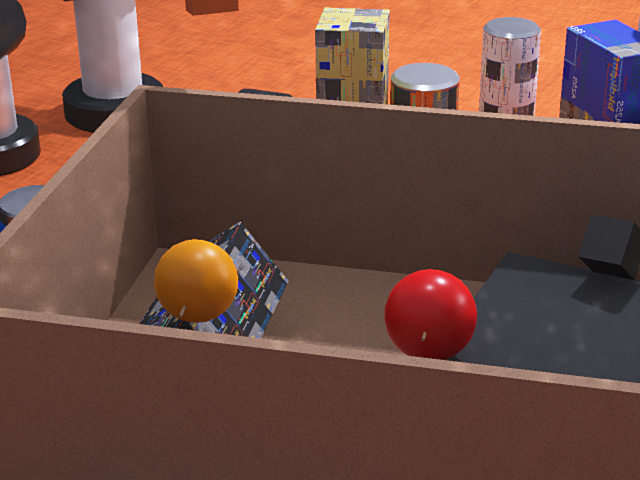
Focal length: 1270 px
* **sensor-to-point (533, 259) distance (cm):** 109
* **far object the cube near (611, 247) vs the can near (509, 66):** can
* **nearest pick (point (453, 247), point (199, 435)):** point (199, 435)
* **depth to point (580, 122) (cm):** 109
